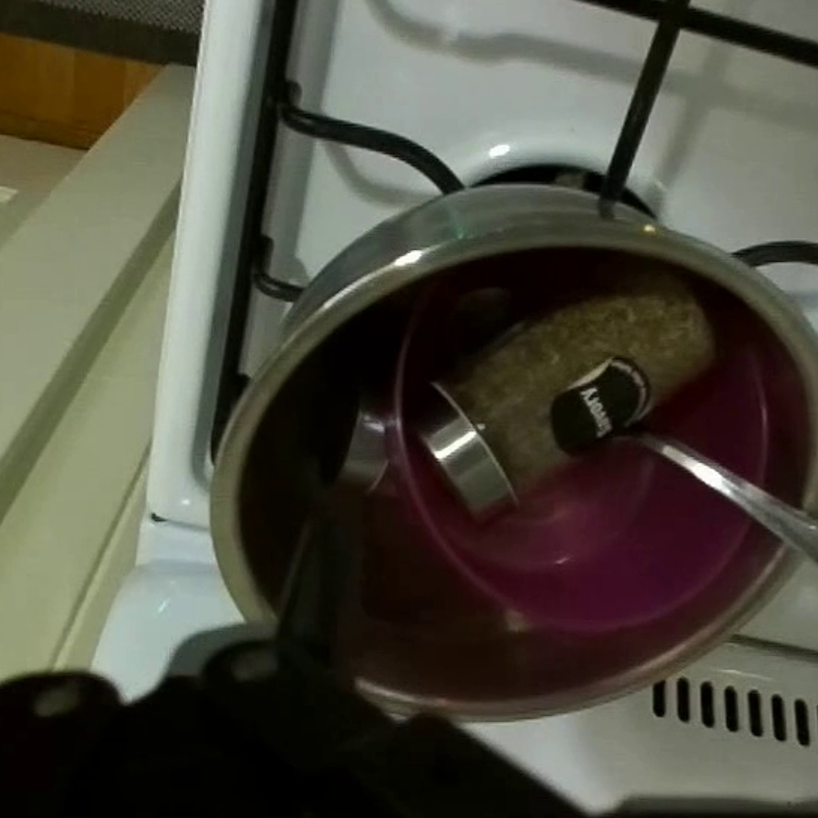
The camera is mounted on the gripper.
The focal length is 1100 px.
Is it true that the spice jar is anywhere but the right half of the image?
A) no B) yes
A
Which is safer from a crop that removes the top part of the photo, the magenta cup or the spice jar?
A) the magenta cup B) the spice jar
A
